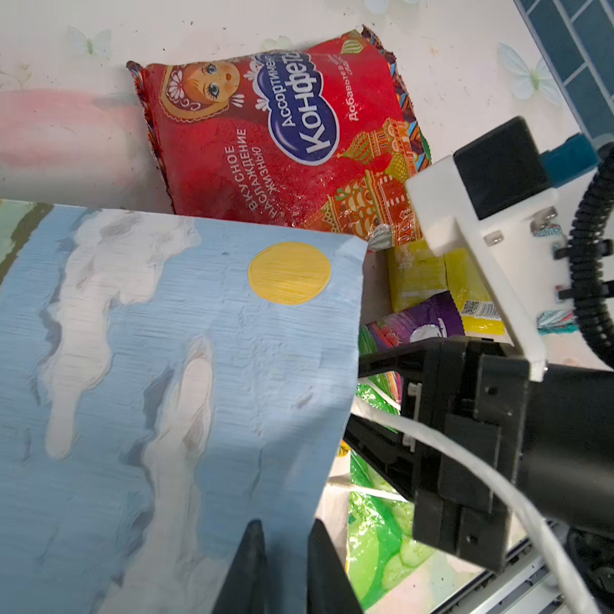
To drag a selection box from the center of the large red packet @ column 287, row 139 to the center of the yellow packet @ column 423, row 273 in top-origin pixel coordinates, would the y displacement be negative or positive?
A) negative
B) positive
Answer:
B
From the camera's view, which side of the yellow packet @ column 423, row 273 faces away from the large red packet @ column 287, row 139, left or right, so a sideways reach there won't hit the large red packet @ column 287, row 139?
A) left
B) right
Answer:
B
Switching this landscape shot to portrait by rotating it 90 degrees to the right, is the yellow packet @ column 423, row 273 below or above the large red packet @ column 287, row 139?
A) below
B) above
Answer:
A
